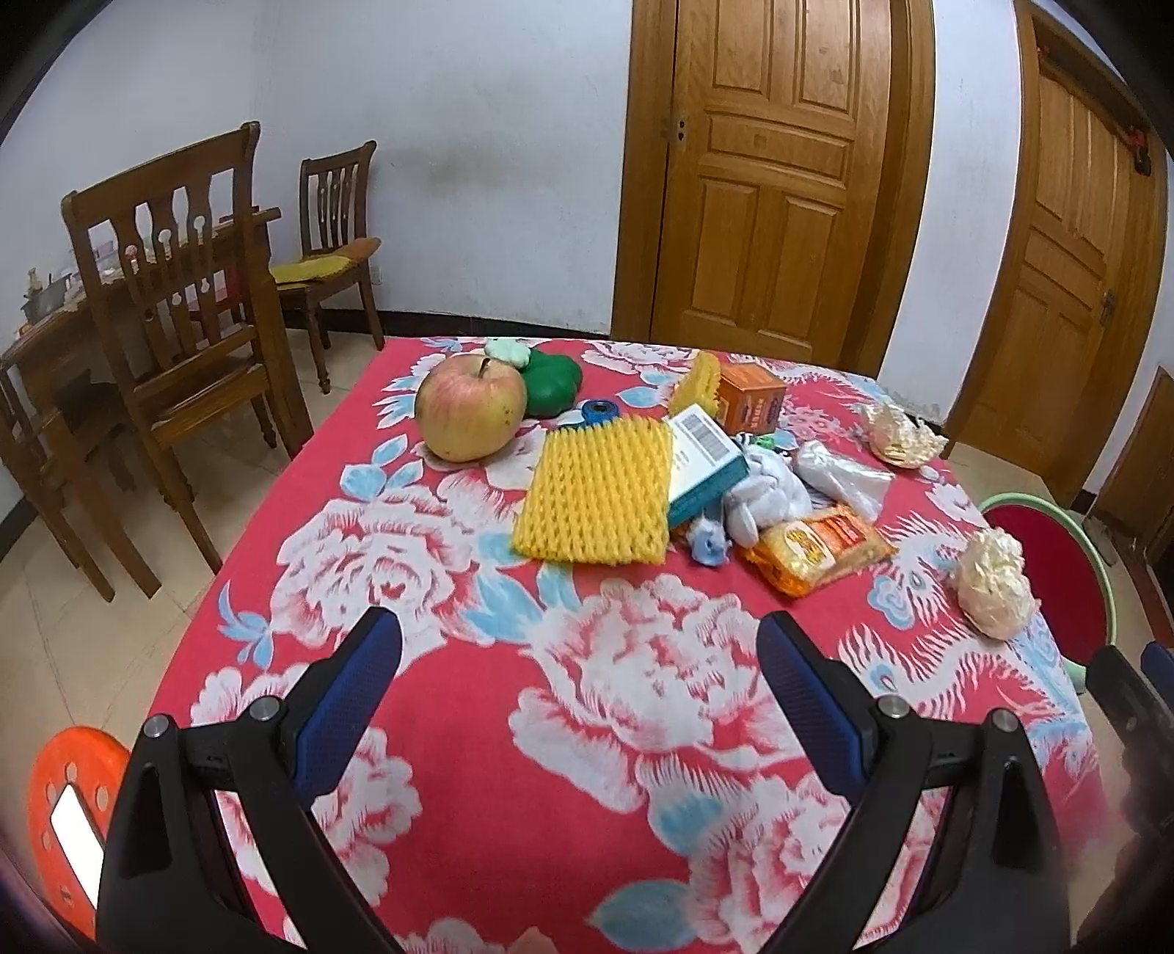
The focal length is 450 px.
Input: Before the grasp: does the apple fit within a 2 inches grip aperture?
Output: Nope
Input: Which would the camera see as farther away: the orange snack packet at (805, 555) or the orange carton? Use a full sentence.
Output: Comparing the orange carton and the orange snack packet at (805, 555), the more distant object is the orange carton.
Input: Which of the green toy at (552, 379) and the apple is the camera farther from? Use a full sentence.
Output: When the green toy at (552, 379) and the apple are compared by camera distance, the farther is the green toy.
